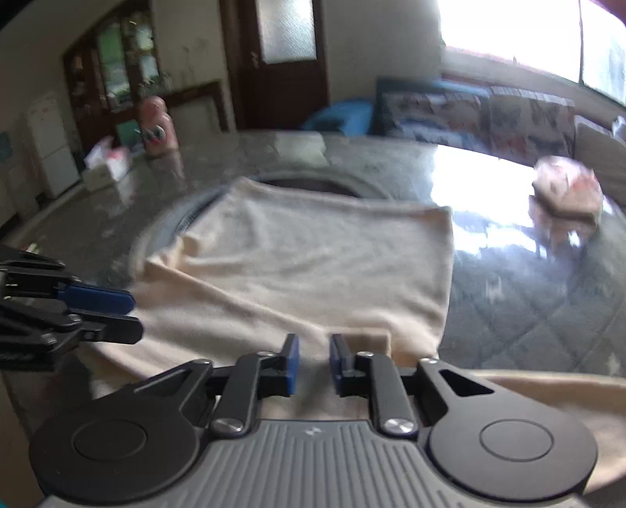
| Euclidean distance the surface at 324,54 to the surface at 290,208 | 193 cm |
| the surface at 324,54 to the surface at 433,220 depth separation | 134 cm |
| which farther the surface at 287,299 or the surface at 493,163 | the surface at 493,163 |
